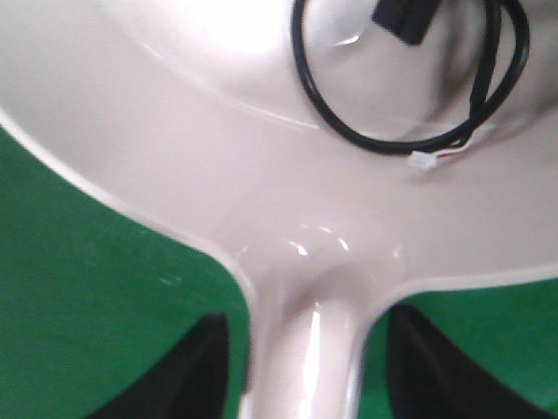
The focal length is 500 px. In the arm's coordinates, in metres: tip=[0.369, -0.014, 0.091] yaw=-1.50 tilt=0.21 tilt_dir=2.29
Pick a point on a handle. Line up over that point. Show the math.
Handle: pixel (302, 392)
Where the gripper would land: (306, 343)
Gap right in the image: about -0.001 m
Gap up in the image: about -0.009 m
Image right, in the arm's axes = (cos(yaw), sin(yaw)) = (cos(-1.50), sin(-1.50)) = (0.071, -0.997)
Image up, in the arm's axes = (-sin(yaw), cos(yaw)) = (0.997, 0.071)
Move = gap right * image right + gap up * image up = -0.001 * (0.071, -0.997) + (-0.009) * (0.997, 0.071) = (-0.009, 0.000) m
New position = tip + move = (0.369, -0.014) + (-0.009, 0.000) = (0.360, -0.014) m
Length of the move = sqrt((-0.009)^2 + 0.000^2) = 0.009 m
Lined up to begin with (within 0.02 m)? 0.009 < 0.02, so yes
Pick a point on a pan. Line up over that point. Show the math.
Pan: pixel (201, 150)
Where the gripper would land: (306, 343)
Gap right in the image: about -0.035 m
Gap up in the image: about 0.035 m
Image right, in the arm's axes = (cos(yaw), sin(yaw)) = (cos(-1.50), sin(-1.50)) = (0.071, -0.997)
Image up, in the arm's axes = (-sin(yaw), cos(yaw)) = (0.997, 0.071)
Move = gap right * image right + gap up * image up = -0.035 * (0.071, -0.997) + 0.035 * (0.997, 0.071) = (0.032, 0.037) m
New position = tip + move = (0.369, -0.014) + (0.032, 0.037) = (0.401, 0.023) m
Length of the move = sqrt(0.032^2 + 0.037^2) = 0.049 m
Lined up to begin with (within 0.02 m)? 0.049 >= 0.02, so no
